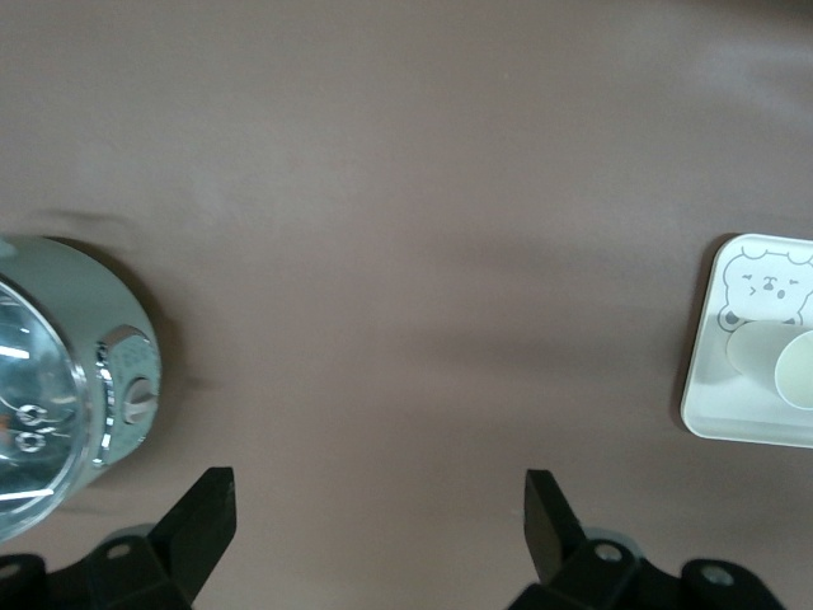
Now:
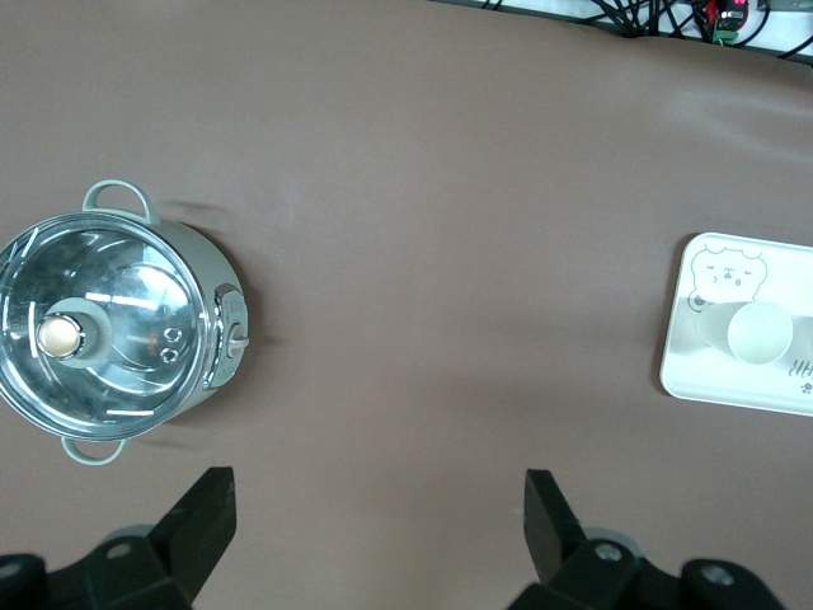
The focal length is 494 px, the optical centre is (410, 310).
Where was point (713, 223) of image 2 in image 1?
[752, 219]
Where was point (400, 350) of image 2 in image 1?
[360, 390]
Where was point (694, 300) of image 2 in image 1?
[725, 318]
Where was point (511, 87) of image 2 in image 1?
[493, 45]
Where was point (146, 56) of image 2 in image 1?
out of view
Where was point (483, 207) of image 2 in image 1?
[460, 208]
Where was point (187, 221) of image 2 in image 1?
[75, 237]
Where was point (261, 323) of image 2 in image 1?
[182, 363]
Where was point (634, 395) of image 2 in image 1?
[649, 434]
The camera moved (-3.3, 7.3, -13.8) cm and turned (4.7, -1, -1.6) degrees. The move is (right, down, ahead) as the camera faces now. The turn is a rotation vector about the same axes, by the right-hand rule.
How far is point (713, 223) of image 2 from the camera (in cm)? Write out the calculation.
Match in image 1: (752, 219)
Lens distortion: small
With the camera's turn undone = (752, 219) rotated by (-4.7, 1, 1.6) degrees = (763, 269)
Shift in x = 763 - 713 = 50 px
Pixels from centre = 763 - 410 = 353 px
Depth = (focal length * move right - pixels from centre * move ahead) / shift = (494 * (-3.3) - 353 * (-13.8)) / 50 = (-1630.2 - (-4871.4)) / 50 = 3241.2 / 50 = 64.8 cm
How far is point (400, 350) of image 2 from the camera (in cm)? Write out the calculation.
Match in image 1: (360, 390)
Lens distortion: small
With the camera's turn undone = (360, 390) rotated by (-4.7, 1, 1.6) degrees = (365, 431)
Shift in y = 431 - 350 = 81 px
Pixels from centre = 431 - 310 = 121 px
Depth = (focal length * move down - pixels from centre * move ahead) / shift = (494 * 7.3 - 121 * (-13.8)) / 81 = (3606.2 - (-1669.8)) / 81 = 5276 / 81 = 65.1 cm
